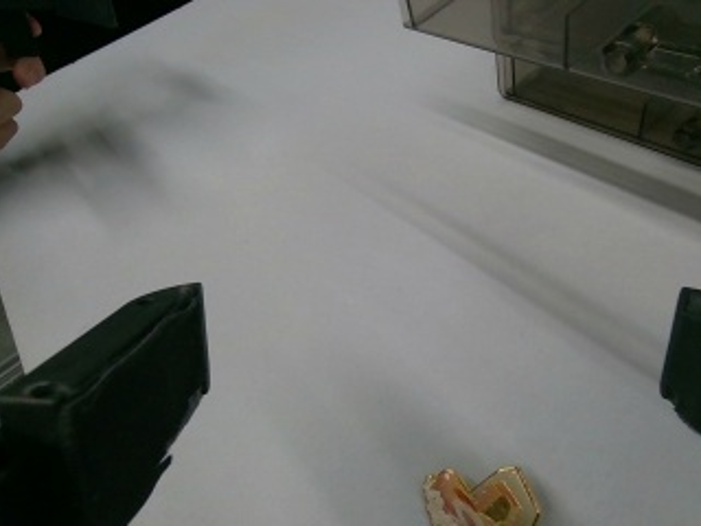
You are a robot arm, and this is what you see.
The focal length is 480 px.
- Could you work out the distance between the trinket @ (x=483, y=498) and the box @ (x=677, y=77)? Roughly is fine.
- The distance is about 0.12 meters.
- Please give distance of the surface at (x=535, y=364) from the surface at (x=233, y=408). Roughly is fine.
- That's roughly 0.12 meters.
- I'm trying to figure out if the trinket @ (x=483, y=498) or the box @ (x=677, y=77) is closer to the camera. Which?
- The box is closer.
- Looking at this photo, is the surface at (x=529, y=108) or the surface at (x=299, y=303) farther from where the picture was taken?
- The surface at (x=529, y=108).
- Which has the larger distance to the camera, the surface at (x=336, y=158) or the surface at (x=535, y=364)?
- It's the surface at (x=336, y=158).
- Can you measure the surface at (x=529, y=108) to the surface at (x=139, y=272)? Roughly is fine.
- I get 0.23 meters.
